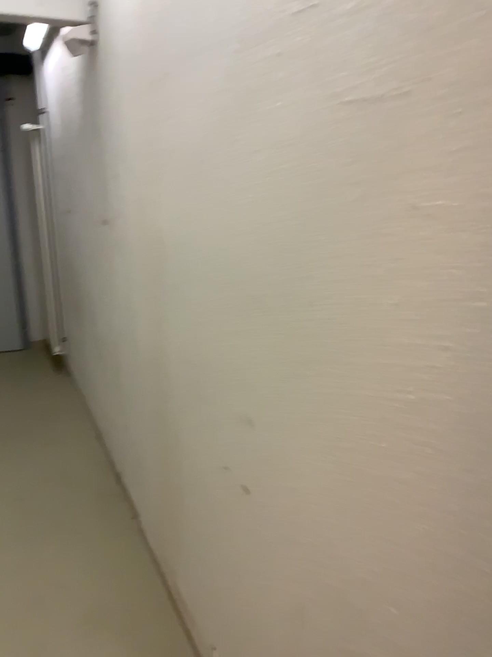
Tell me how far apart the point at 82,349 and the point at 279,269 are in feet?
9.26

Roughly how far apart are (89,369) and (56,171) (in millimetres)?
1289

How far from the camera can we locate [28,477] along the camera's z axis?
2883mm

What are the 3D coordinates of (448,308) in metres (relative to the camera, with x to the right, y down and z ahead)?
(0.24, -0.02, 0.63)

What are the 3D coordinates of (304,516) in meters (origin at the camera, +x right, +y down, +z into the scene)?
(0.11, 0.36, 1.02)

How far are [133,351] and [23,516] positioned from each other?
1.07 m

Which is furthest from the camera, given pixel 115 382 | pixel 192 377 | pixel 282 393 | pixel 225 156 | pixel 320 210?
pixel 115 382

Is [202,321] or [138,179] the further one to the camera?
[138,179]

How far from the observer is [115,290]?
7.66 feet

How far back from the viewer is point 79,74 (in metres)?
2.61

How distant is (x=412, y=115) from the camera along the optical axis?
655 millimetres

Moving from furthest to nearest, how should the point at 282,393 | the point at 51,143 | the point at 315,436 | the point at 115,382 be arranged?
the point at 51,143 > the point at 115,382 > the point at 282,393 > the point at 315,436

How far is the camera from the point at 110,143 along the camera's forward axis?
212 centimetres

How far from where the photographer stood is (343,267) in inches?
32.1

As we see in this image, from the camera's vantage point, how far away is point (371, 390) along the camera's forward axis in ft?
2.58

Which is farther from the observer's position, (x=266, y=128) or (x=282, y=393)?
(x=282, y=393)

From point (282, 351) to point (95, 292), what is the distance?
2.02 m

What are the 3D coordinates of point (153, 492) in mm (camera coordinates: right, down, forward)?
(-350, 657, 2088)

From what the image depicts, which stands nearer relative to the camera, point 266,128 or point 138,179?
point 266,128

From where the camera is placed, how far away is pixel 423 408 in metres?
0.69

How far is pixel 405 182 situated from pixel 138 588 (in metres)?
1.95

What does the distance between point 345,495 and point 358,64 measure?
65 cm

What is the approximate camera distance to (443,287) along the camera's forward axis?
0.64m
